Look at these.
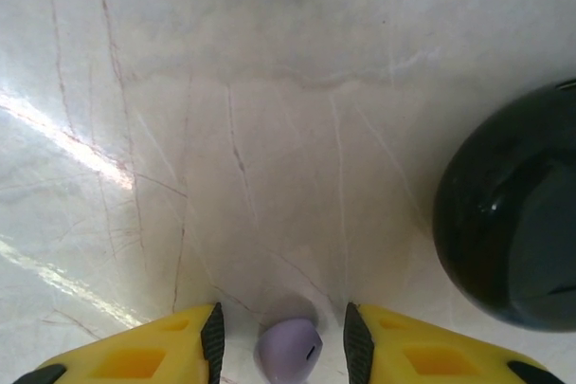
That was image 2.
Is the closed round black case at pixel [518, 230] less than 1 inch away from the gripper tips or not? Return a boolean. false
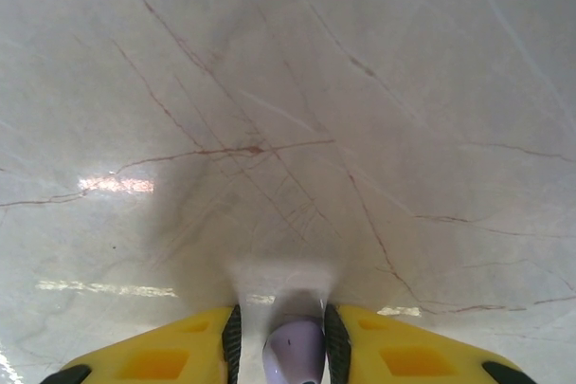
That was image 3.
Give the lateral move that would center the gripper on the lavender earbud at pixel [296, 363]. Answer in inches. About 0.1 inches right, I think.
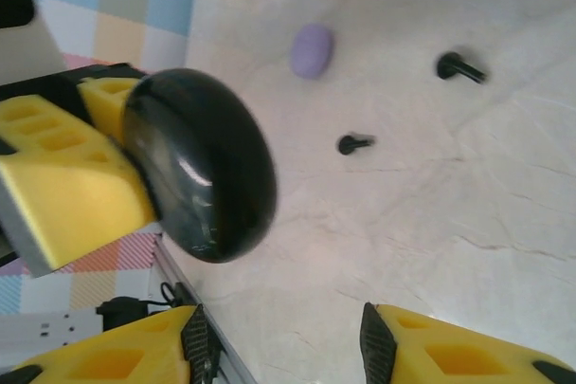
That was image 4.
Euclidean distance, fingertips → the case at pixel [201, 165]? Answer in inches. Roughly 1.8 inches.
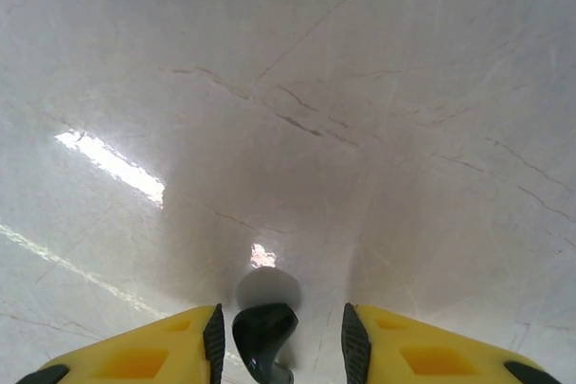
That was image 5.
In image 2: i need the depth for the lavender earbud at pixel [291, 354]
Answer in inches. The camera is 3.5 inches from the lavender earbud at pixel [291, 354].
